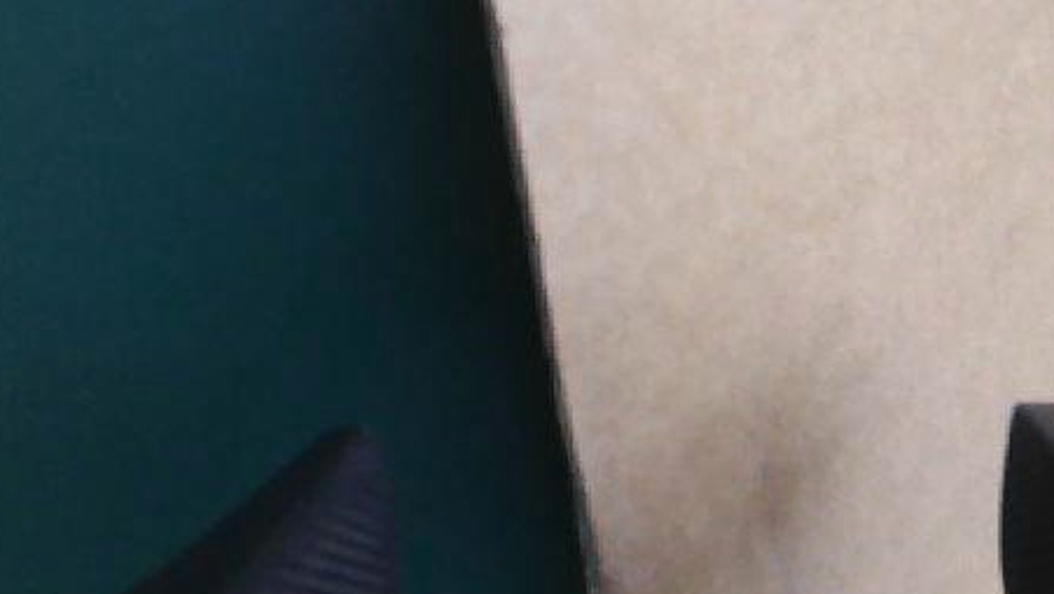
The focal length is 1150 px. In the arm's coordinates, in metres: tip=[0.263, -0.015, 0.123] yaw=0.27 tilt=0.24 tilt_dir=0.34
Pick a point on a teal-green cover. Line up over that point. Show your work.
Teal-green cover: pixel (234, 213)
Where the gripper would land: (685, 468)
Gap right in the picture ≈ -0.048 m
Gap up in the picture ≈ 0.018 m
Picture right, in the arm's axes = (cos(yaw), sin(yaw)) = (cos(0.27), sin(0.27)) = (0.964, 0.267)
Picture up, in the arm's axes = (-sin(yaw), cos(yaw)) = (-0.267, 0.964)
Move = gap right × picture right + gap up × picture up = -0.048 × (0.964, 0.267) + 0.018 × (-0.267, 0.964) = (-0.051, 0.005) m
Target = tip + move = (0.263, -0.015) + (-0.051, 0.005) = (0.212, -0.010) m
Length of the move = √((-0.051)² + 0.005²) = 0.051 m
Already lined up (within 0.02 m)? 0.051 ≥ 0.02, so no
